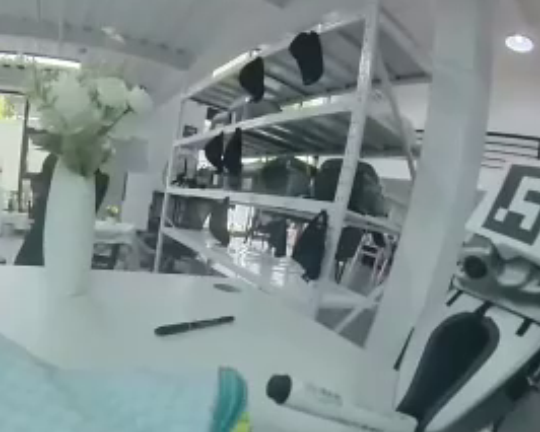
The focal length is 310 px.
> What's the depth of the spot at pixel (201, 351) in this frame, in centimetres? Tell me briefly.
Seen from the camera, the spot at pixel (201, 351) lies at a depth of 31.5 centimetres.
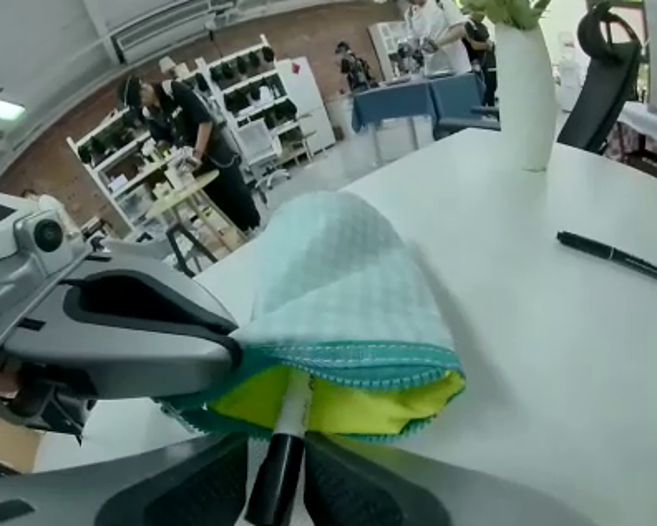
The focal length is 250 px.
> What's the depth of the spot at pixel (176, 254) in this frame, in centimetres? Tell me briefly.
Seen from the camera, the spot at pixel (176, 254) lies at a depth of 125.3 centimetres.
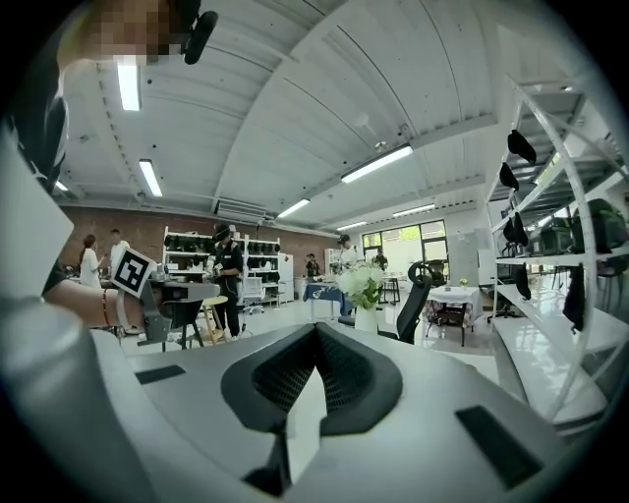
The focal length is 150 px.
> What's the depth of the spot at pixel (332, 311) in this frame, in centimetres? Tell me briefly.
Seen from the camera, the spot at pixel (332, 311) lies at a depth of 285.9 centimetres.
